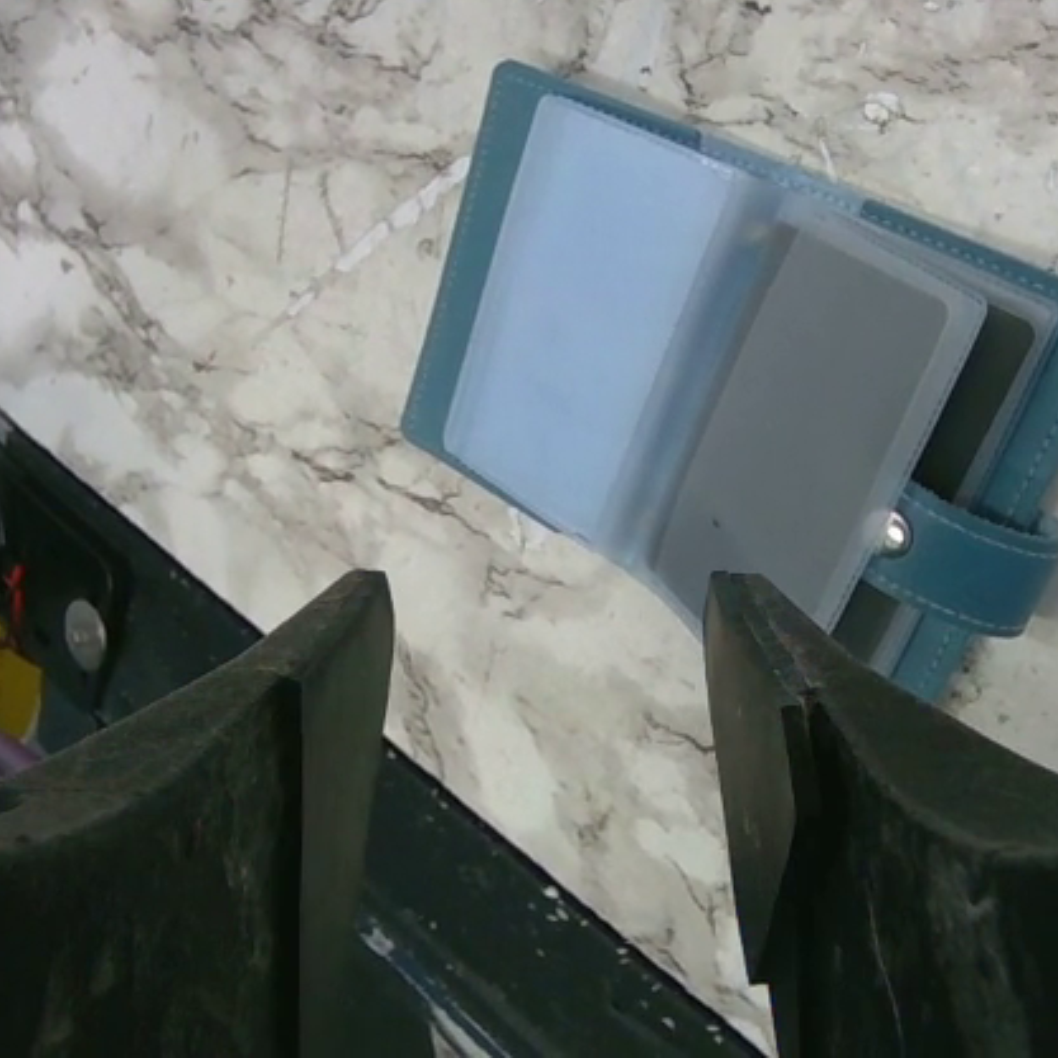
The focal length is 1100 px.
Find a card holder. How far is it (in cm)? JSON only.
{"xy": [747, 374], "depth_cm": 23.3}
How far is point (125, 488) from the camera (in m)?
0.421
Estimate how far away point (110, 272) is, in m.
0.413
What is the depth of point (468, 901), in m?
0.326
